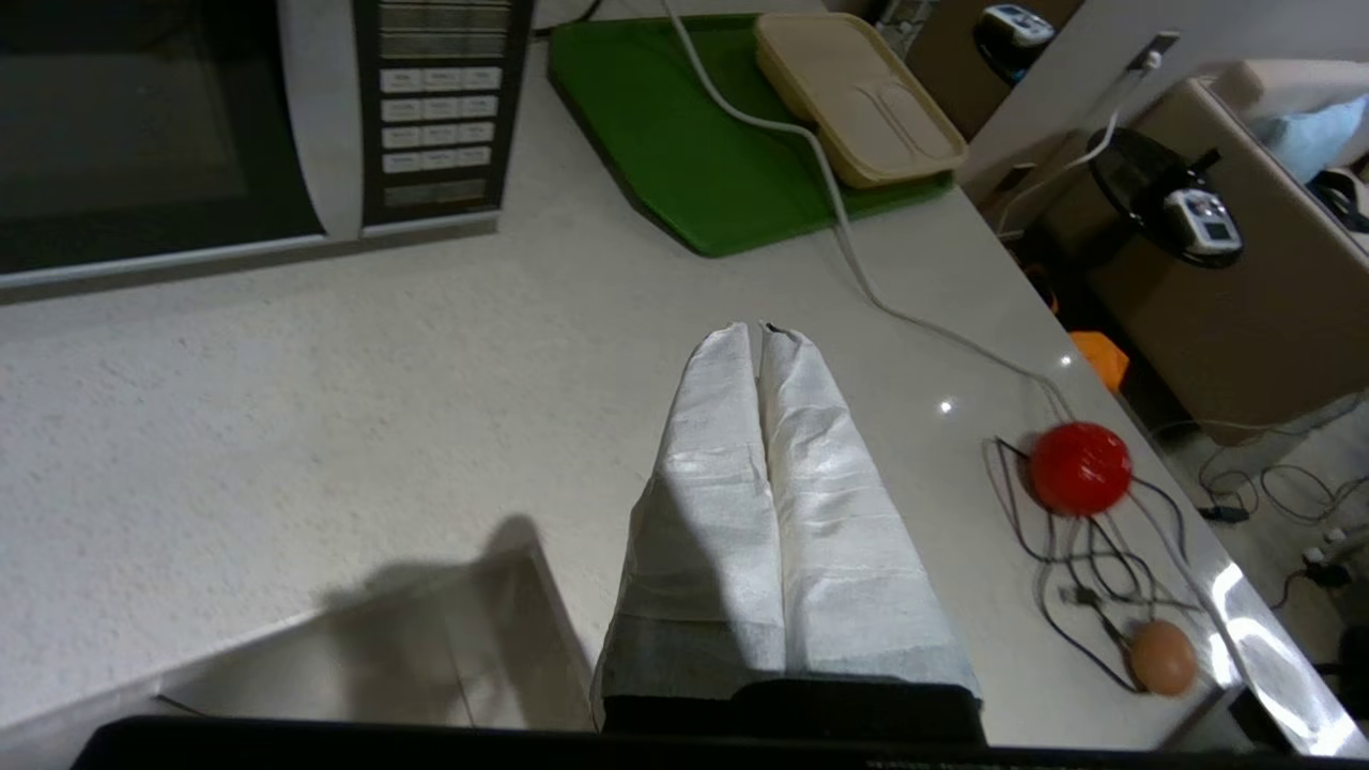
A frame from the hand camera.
distance the green tray @ <695, 138> to the brown egg-like ball @ <1164, 657>: 58.1 cm
width across the brown egg-like ball @ <1164, 657>: 5.1 cm
distance between the cream tray @ <855, 97> and the red ball @ <1080, 466>: 42.4 cm
